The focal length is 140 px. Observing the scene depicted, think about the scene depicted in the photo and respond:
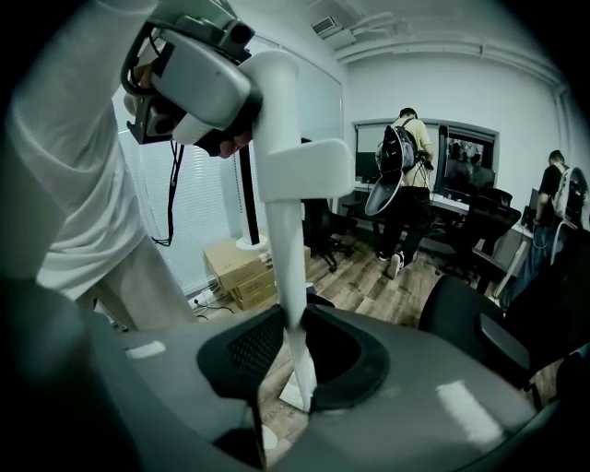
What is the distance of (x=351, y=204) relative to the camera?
1.124 meters

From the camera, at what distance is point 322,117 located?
4.810 feet

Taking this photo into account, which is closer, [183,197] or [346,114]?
[183,197]

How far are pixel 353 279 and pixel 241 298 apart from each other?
3.175ft

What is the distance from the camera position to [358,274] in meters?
1.267

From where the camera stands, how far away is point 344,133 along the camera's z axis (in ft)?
5.953

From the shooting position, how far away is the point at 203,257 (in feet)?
3.527

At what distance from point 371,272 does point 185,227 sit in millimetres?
1703

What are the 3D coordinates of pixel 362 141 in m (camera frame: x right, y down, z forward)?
(1.172, -1.648, 1.970)

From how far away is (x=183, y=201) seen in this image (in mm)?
863

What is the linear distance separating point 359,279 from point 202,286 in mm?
1452

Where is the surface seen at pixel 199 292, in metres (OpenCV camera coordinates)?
(-0.837, 0.485, 1.061)

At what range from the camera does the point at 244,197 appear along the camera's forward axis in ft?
2.901

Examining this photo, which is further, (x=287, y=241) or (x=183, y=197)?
(x=183, y=197)

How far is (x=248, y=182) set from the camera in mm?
871

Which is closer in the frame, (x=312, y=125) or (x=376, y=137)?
(x=312, y=125)

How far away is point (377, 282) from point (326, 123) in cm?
201.1
